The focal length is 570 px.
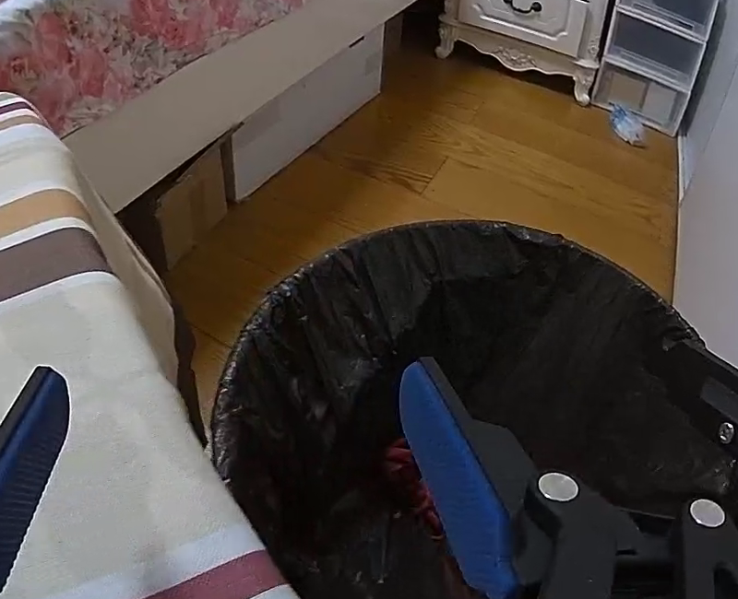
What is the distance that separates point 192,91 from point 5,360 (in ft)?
2.426

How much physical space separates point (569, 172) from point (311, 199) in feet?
2.250

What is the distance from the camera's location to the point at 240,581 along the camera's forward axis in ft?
0.434

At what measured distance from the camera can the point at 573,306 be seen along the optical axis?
338 millimetres

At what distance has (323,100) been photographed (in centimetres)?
127.3

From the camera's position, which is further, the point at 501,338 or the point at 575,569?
the point at 501,338

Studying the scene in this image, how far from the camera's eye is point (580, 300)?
1.104 ft

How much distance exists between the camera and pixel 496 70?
1.732 m

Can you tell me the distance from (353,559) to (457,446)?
0.241 meters

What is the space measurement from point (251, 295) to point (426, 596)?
78.6 centimetres

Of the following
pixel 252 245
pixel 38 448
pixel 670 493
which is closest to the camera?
pixel 38 448

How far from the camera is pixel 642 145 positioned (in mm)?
1527

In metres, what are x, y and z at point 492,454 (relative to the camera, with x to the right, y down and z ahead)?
(0.022, 0.026, 0.092)

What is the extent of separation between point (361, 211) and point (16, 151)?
97.5 cm

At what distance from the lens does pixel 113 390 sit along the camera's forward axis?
0.163 m

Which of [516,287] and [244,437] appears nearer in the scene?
[244,437]

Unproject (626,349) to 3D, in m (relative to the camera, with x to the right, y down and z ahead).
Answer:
(0.160, 0.034, 0.323)

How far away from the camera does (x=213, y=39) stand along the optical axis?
0.782 meters

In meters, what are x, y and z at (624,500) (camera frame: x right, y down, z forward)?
(0.162, 0.125, 0.310)

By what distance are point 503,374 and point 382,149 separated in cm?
108.0

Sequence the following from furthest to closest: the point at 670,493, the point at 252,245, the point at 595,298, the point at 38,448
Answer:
the point at 252,245
the point at 595,298
the point at 670,493
the point at 38,448

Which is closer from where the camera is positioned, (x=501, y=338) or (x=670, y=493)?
(x=670, y=493)

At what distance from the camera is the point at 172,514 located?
141mm
